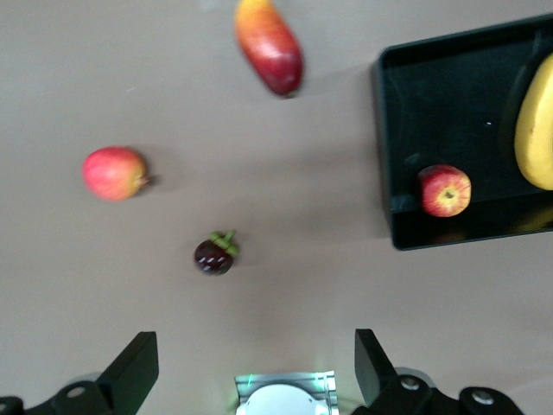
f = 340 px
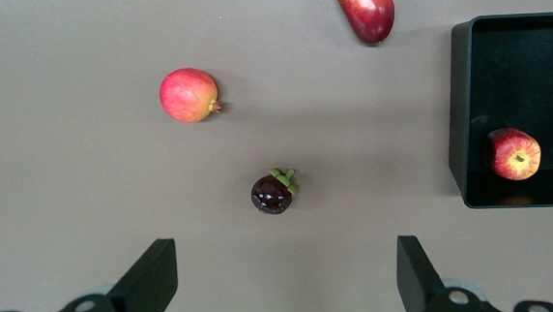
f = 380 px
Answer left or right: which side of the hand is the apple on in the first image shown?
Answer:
right
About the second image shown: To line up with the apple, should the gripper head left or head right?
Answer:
right
